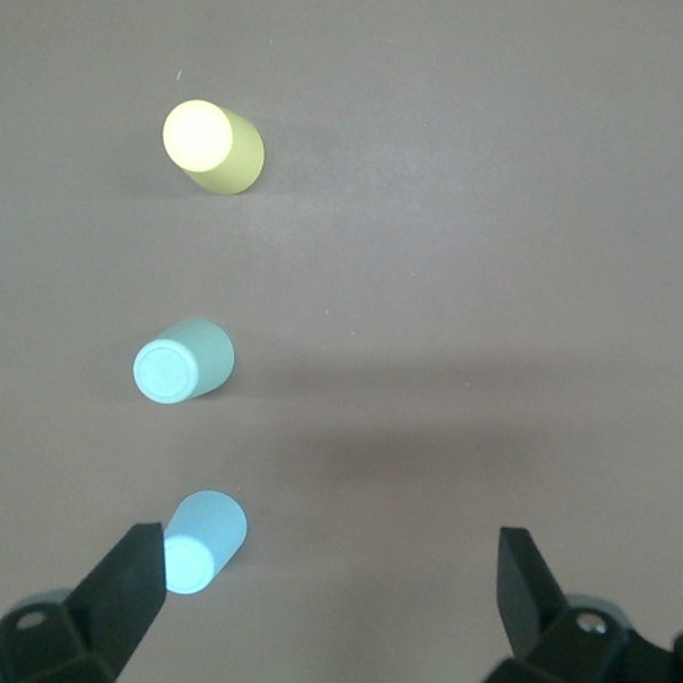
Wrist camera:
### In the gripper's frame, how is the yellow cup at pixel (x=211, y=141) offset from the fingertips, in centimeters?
11.7 cm to the left, 17.9 cm up, 30.9 cm forward

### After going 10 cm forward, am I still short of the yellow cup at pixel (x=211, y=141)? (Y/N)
Y

